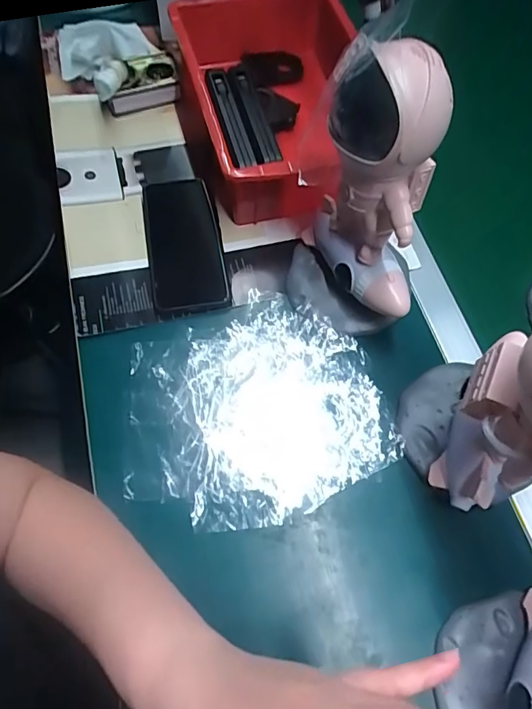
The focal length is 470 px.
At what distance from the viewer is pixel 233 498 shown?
1.298ft

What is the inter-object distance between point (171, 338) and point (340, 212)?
0.194 meters

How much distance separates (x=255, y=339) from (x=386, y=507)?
0.191 m

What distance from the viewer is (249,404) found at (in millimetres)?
422

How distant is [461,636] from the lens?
356mm

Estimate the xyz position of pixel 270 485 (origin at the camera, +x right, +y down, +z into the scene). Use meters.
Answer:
(0.004, 0.111, 0.399)

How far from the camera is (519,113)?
22.98 inches

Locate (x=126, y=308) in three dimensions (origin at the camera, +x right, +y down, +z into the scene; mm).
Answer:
(-134, -44, 452)

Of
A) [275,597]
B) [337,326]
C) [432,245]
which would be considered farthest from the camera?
[432,245]

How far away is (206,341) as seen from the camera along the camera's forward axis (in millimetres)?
446

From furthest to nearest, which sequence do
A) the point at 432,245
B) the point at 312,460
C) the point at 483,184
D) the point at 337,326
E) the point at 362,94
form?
the point at 432,245, the point at 483,184, the point at 337,326, the point at 312,460, the point at 362,94

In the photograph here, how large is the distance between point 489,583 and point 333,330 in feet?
0.812

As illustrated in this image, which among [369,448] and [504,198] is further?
[504,198]

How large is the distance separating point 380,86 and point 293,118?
24.7 cm

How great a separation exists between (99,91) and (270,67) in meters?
0.192

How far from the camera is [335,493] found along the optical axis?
0.401 metres

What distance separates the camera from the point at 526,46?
509 mm

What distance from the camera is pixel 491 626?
0.357 metres

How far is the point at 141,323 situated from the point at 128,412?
3.53 inches

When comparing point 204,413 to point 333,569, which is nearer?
point 333,569

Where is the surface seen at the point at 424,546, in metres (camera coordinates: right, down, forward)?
(0.132, 0.161, 0.391)

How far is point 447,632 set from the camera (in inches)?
14.13

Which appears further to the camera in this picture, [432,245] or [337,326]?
[432,245]
